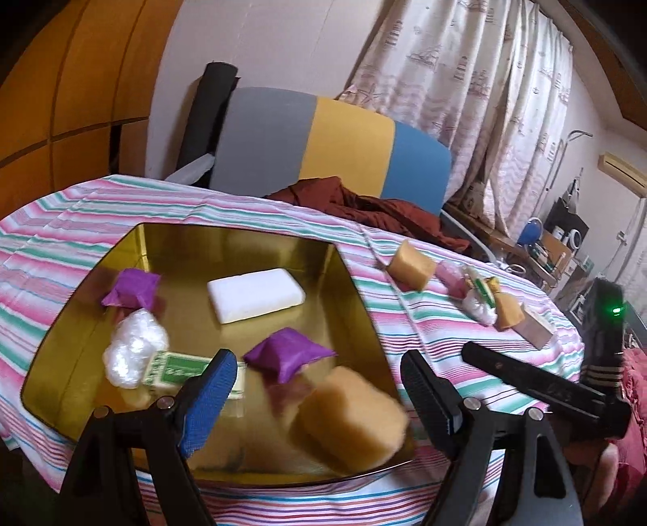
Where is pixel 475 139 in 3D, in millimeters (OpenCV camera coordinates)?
(905, -820, 1038)

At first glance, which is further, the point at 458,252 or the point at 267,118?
the point at 267,118

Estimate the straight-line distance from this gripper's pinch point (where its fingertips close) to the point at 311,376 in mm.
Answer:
95

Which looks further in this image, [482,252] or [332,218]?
[482,252]

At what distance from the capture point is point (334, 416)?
0.414 feet

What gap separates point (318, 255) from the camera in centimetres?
32.8

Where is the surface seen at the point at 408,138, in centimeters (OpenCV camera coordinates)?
(42.4, -67.8, 97.2)

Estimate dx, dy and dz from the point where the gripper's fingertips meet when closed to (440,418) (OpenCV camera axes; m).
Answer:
(0.042, 0.011, -0.063)

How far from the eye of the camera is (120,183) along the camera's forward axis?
1.455 ft

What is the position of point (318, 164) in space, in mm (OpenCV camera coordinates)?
(0, -493, 952)

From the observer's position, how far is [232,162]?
89.4 cm

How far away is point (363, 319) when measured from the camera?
0.224 m

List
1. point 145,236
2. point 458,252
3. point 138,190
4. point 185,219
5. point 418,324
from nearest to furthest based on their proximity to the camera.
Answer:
point 145,236, point 418,324, point 185,219, point 138,190, point 458,252

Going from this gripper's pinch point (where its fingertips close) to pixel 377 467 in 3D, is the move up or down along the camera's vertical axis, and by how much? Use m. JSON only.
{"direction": "down", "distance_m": 0.072}

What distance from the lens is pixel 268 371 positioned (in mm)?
203

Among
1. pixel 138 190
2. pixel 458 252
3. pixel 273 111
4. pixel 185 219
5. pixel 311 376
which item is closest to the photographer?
pixel 311 376

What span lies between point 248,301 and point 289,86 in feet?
3.969

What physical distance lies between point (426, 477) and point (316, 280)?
10.51 inches

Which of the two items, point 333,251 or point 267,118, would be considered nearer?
point 333,251

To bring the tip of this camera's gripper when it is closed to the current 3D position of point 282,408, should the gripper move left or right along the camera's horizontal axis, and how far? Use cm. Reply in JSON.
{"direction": "left", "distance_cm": 2.8}

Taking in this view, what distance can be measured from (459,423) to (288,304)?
0.726ft

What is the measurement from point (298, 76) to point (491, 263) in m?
1.229

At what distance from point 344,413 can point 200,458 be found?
4.23 inches

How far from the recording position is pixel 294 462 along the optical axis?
14.4cm

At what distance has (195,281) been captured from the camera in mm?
269

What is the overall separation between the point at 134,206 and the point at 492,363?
0.583 metres

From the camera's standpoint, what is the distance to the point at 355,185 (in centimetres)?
101.4
